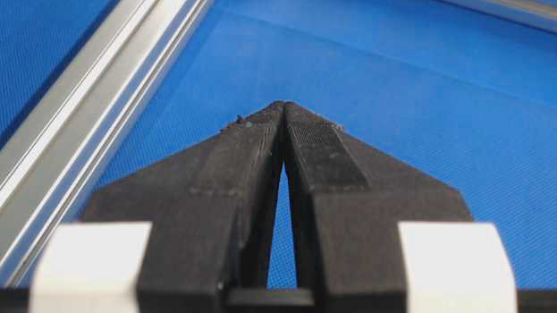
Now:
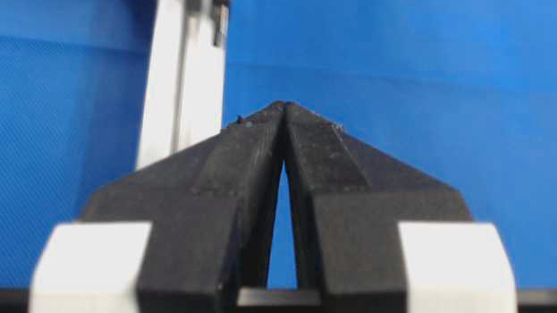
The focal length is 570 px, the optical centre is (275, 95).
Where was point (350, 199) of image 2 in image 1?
on the gripper
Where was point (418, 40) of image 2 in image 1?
out of view
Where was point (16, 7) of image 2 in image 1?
[512, 71]
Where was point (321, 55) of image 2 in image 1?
out of view
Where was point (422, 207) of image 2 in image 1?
on the gripper
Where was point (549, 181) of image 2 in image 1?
out of view
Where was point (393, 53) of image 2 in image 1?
out of view
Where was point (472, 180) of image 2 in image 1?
out of view
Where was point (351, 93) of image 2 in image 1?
out of view
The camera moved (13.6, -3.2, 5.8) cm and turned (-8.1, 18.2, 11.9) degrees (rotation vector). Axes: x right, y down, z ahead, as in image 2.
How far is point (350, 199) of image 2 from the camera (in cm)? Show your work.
In image 1: it moves with the camera, so can't triangulate
Estimated depth: about 7.3 cm
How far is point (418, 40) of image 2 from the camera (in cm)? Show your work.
In image 1: out of view, so can't triangulate
Estimated depth: about 30.0 cm
